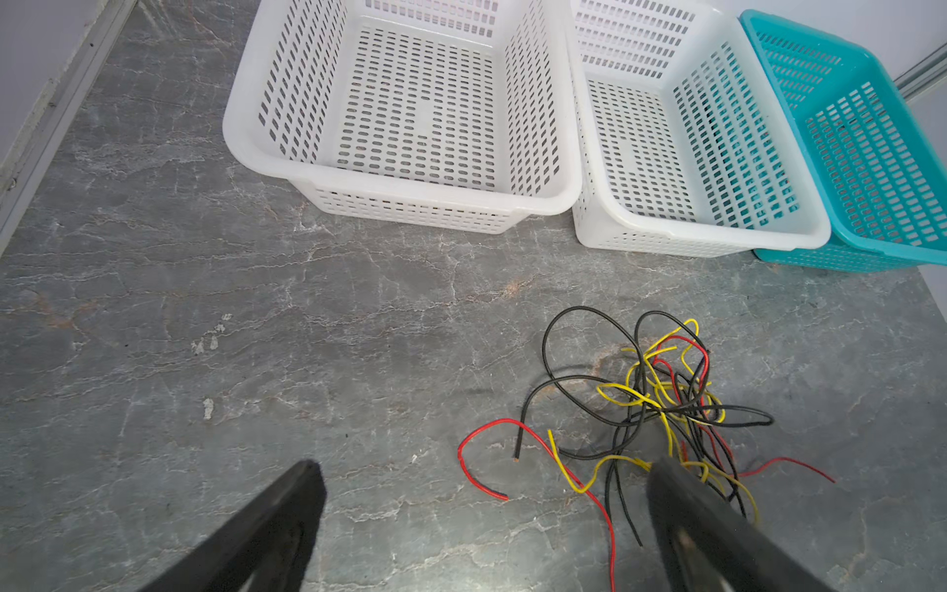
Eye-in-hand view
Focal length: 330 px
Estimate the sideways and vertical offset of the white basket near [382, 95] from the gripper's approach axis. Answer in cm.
The gripper should go 10.7 centimeters left and 10.5 centimeters up.
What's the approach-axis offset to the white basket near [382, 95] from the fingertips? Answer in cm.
Roughly 38.2 centimeters ahead of the tips.
